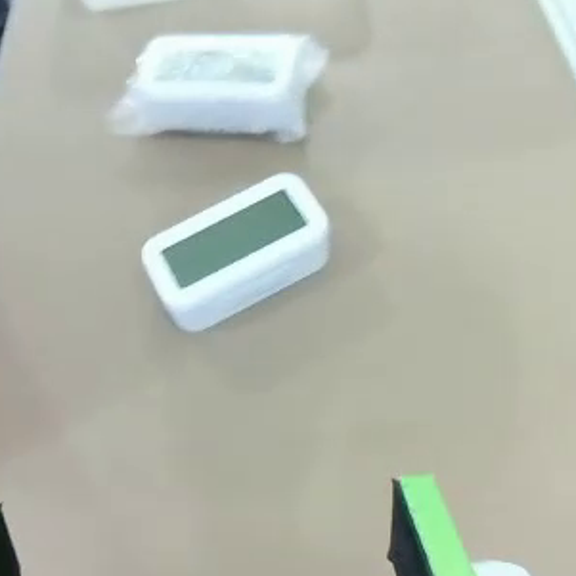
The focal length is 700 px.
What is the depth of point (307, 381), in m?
0.51
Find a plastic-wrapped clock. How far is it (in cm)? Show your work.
Location: (219, 87)
Edges: (126, 81), (308, 88)
Apparent size = √((308 - 126)² + (88 - 81)²) = 182 px
True size ≈ 16.2 cm
Depth = focal length × true size / apparent size = 700 × 16.2 / 182 = 62.3 cm
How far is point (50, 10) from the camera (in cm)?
76.3
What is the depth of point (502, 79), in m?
0.59
